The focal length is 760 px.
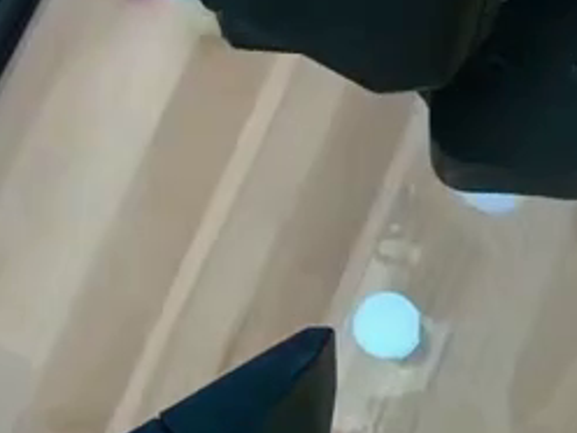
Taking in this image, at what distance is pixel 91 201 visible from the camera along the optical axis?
45.6 centimetres

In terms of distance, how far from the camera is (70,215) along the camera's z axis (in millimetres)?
457

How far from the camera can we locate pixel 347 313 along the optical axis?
0.366 meters

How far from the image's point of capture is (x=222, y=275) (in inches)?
16.95

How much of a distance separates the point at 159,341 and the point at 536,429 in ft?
0.683

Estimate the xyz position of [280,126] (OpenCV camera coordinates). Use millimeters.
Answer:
(-2, -51, 442)

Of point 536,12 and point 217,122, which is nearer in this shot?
point 536,12

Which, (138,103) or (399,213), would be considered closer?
(399,213)

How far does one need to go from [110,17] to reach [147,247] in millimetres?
142

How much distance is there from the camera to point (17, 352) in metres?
0.445

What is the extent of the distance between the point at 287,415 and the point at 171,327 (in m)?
0.354

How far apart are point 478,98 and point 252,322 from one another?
273 mm

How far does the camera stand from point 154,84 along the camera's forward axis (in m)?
0.464

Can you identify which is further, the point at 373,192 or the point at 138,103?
the point at 138,103

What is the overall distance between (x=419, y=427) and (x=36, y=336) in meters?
0.221

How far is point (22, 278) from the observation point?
45.4 cm

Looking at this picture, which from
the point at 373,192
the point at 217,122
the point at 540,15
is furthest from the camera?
the point at 217,122

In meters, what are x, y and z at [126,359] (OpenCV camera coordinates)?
(-0.084, 0.078, 0.432)

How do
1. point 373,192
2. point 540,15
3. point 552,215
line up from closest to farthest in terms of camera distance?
1. point 540,15
2. point 552,215
3. point 373,192

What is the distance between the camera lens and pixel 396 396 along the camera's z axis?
353 mm

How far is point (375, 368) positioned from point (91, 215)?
192mm

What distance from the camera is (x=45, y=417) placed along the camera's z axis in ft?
1.423

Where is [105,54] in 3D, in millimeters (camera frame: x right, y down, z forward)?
(-103, -94, 474)
